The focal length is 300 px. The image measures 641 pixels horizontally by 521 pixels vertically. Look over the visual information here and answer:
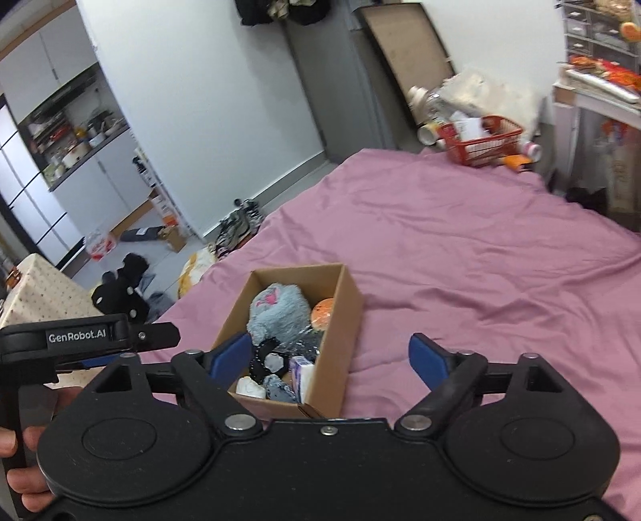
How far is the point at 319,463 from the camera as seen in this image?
0.046 metres

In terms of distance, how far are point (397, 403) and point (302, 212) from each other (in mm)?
465

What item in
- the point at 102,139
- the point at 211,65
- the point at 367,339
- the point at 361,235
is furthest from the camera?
the point at 102,139

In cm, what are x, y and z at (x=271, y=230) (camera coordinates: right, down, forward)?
(-12.5, -7.3, 64.7)

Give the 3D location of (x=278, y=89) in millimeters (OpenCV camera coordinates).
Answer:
(-283, -975, 1450)

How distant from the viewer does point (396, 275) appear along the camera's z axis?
1.520ft

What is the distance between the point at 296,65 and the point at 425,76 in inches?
37.52

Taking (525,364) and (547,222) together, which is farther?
(547,222)

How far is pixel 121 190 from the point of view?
2.036 meters

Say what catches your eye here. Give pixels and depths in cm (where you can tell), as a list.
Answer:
- orange burger-like squishy (323, 315)
- cardboard box (349, 317): 37.7 cm
- small grey plush (279, 389): 34.2 cm
- tissue pack (303, 373): 29.2 cm
- white soft ball (250, 387): 36.0 cm
- red basket (485, 140): 56.6 cm

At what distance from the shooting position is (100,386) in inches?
2.46

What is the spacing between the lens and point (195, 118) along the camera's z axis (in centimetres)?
125.5

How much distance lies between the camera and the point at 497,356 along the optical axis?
315mm

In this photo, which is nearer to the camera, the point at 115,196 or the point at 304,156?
the point at 304,156

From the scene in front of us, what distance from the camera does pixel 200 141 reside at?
132.6cm

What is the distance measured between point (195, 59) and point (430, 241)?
139.7cm

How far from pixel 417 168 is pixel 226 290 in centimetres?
49.5

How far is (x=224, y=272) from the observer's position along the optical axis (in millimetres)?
597
